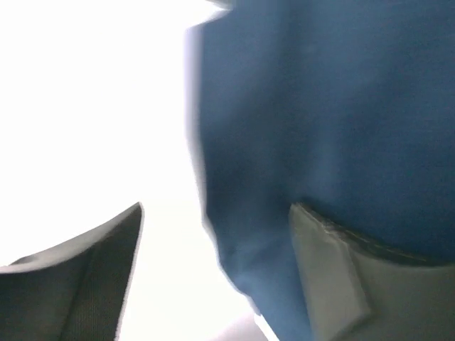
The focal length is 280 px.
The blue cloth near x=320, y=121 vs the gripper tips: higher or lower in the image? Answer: higher
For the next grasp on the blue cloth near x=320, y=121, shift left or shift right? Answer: right
